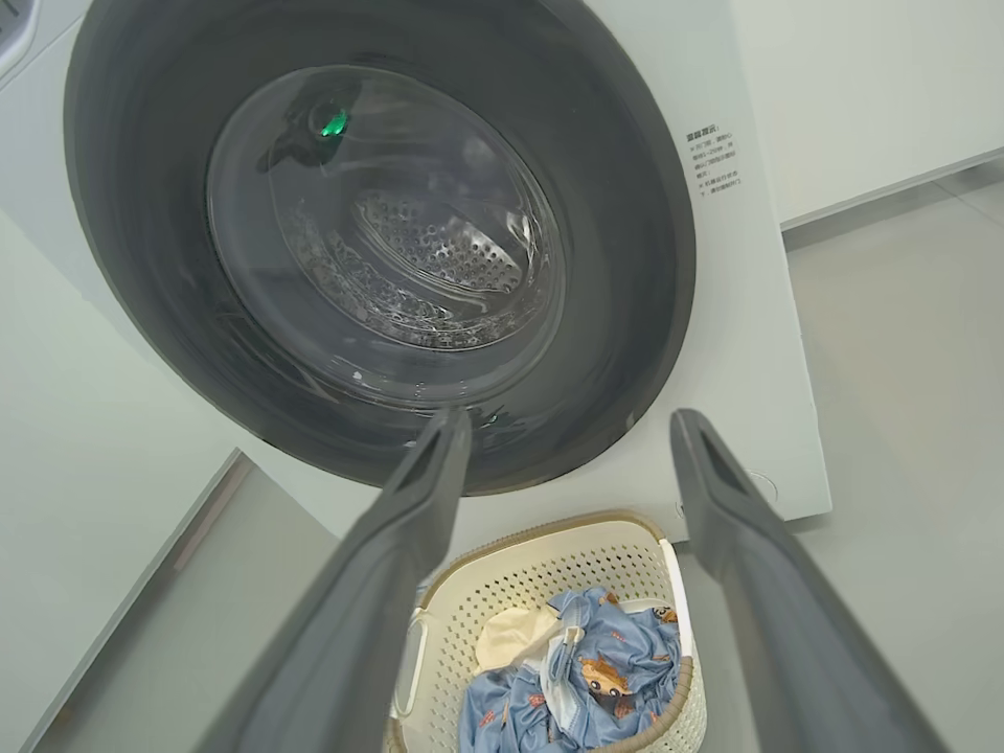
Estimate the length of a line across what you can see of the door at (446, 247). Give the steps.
Actual size ~ 45.4 cm
Edges: (90, 247), (693, 247)
Size in pixels = 693 - 90 = 603 px
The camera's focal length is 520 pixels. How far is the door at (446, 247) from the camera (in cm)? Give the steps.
Depth = focal length * actual size / size in pixels = 520 * 45.4 / 603 = 39.2 cm
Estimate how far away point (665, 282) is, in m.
0.365
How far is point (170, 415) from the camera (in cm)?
110.3
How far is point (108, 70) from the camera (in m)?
0.309
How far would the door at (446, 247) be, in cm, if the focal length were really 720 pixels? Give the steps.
Depth = focal length * actual size / size in pixels = 720 * 45.4 / 603 = 54.2 cm
